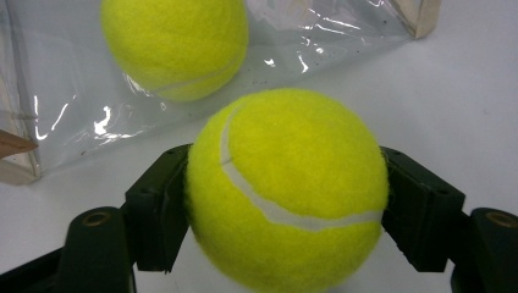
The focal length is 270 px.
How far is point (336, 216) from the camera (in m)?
0.065
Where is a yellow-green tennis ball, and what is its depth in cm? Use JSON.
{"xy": [177, 39], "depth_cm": 10.1}
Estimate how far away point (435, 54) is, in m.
0.156
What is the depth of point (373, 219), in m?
0.071
